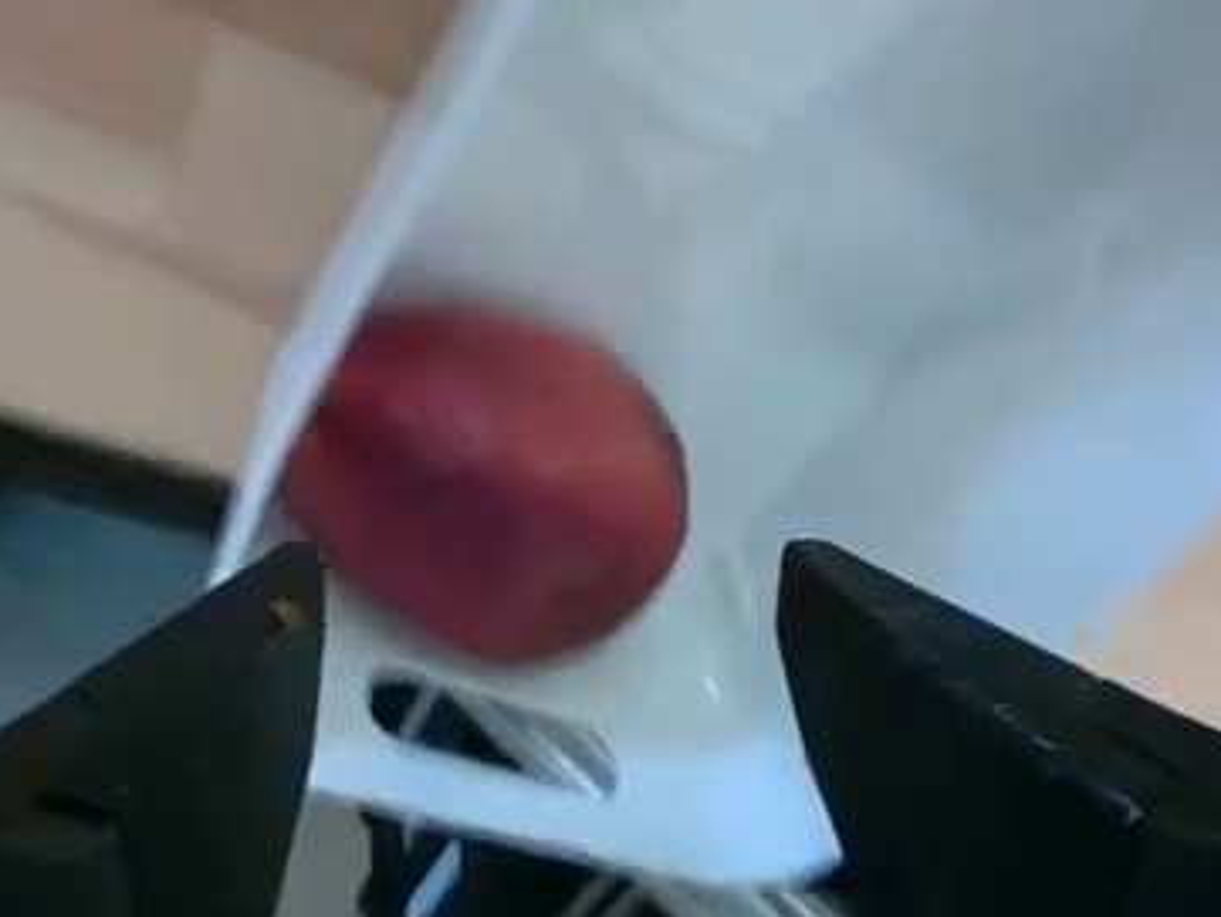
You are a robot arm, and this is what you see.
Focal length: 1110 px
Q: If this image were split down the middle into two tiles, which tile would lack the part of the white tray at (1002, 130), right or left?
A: left
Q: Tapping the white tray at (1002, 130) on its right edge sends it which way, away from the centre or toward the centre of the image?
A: toward the centre
